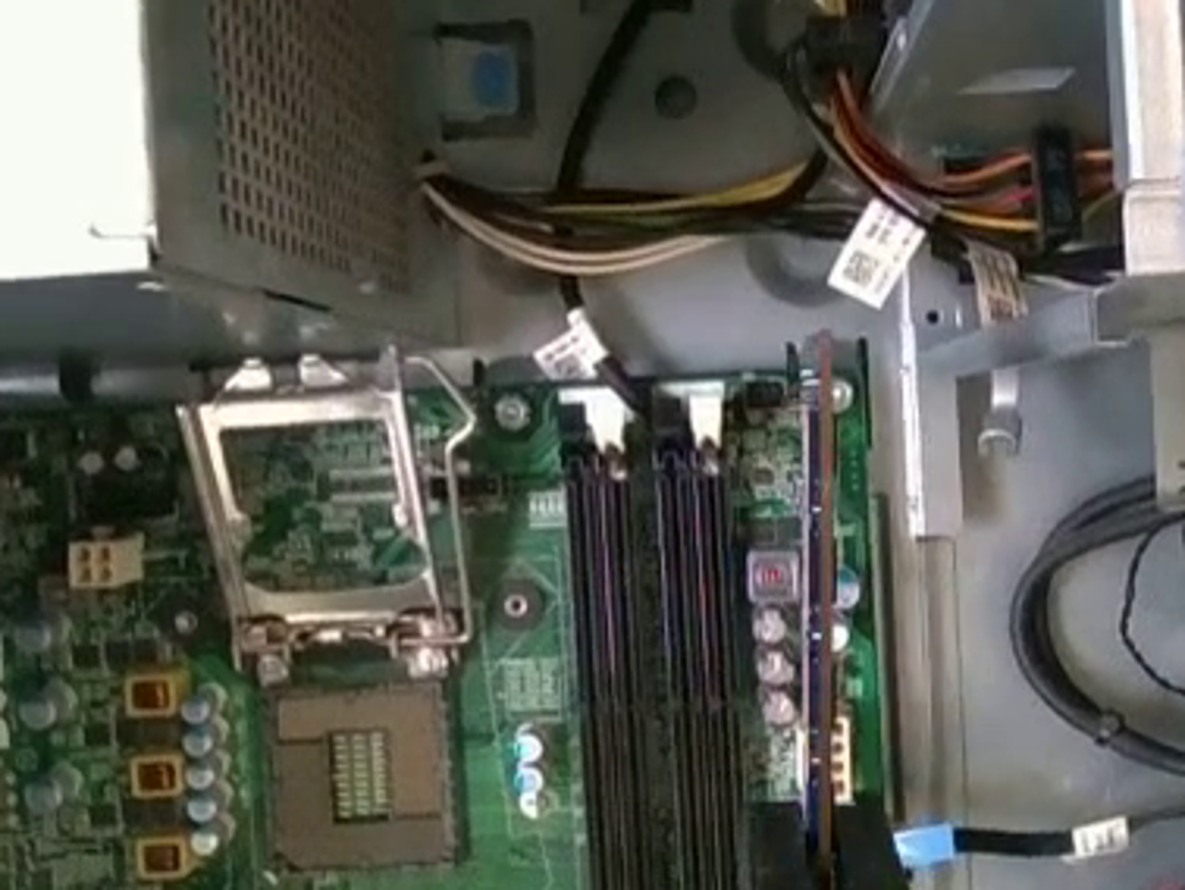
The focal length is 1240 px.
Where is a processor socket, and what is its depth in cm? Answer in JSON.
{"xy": [355, 775], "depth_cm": 28.0}
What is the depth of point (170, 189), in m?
0.139
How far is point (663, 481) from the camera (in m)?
0.272
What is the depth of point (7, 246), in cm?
13.5
